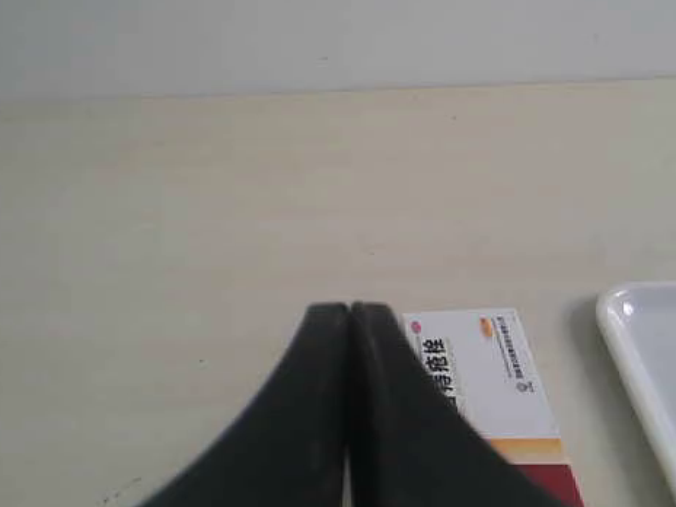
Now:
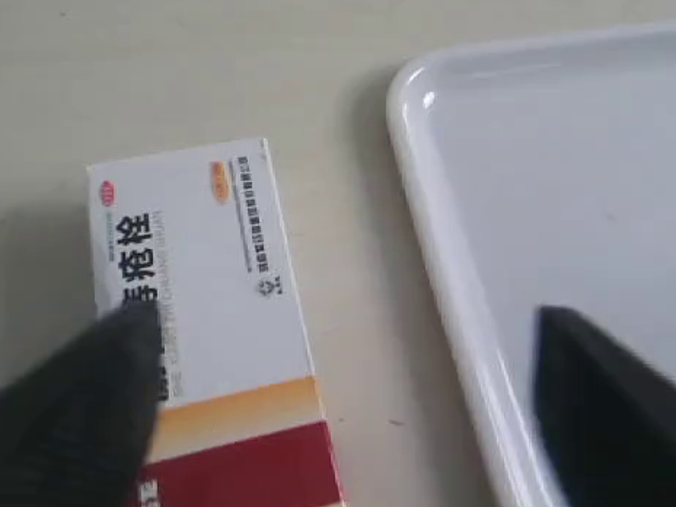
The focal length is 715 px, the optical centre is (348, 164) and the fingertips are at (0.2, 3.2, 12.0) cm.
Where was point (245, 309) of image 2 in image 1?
[509, 397]
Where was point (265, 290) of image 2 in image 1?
[522, 388]
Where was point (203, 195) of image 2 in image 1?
[476, 334]
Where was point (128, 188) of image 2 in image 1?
[428, 325]
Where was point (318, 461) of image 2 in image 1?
[566, 485]
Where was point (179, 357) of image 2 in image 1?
[469, 414]
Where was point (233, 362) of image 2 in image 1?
[504, 422]
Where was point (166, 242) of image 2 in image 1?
[454, 355]
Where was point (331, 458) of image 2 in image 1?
[575, 484]
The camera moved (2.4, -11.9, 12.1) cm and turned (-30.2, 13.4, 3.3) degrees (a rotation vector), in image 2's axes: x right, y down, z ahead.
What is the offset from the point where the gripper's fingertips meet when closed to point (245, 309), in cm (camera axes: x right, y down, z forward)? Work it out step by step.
Same point in image 1: (509, 397)
Lens distortion: small
With the camera's turn undone = (509, 397) rotated by (30.2, -13.4, -3.3) degrees = (335, 3)
Parallax in y = 3 - 309 = -306 px
Pixels from centre = 3 - 164 = -161 px
Depth = (focal length * move down - pixels from centre * move ahead) / parallax = (715 * (-11.9) - (-161) * 12.1) / (-306) = (-8508.5 - (-1948.1)) / (-306) = -6560.4 / (-306) = 21.4 cm
Right of the camera = (x - centre x) * depth / focal length = (245 - 348) * 21.4 / 715 = -3.1 cm
Down from the camera = (y - centre y) * depth / focal length = (309 - 164) * 21.4 / 715 = 4.3 cm
Offset = (right, down, depth) - fingertips = (-3.1, 4.3, 21.4) - (0.2, 3.2, 12.0) = (-3.3, 1.1, 9.4) cm
Between the fingers? no
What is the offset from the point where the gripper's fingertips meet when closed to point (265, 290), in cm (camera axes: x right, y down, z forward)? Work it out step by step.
Same point in image 1: (522, 388)
Lens distortion: small
With the camera's turn undone = (522, 388) rotated by (30.2, -13.4, -3.3) degrees = (347, -6)
Parallax in y = -6 - 290 = -296 px
Pixels from centre = -6 - 164 = -170 px
Depth = (focal length * move down - pixels from centre * move ahead) / parallax = (715 * (-11.9) - (-170) * 12.1) / (-296) = (-8508.5 - (-2057)) / (-296) = -6451.5 / (-296) = 21.8 cm
Right of the camera = (x - centre x) * depth / focal length = (265 - 348) * 21.8 / 715 = -2.5 cm
Down from the camera = (y - centre y) * depth / focal length = (290 - 164) * 21.8 / 715 = 3.8 cm
Offset = (right, down, depth) - fingertips = (-2.5, 3.8, 21.8) - (0.2, 3.2, 12.0) = (-2.7, 0.6, 9.8) cm
Between the fingers? no
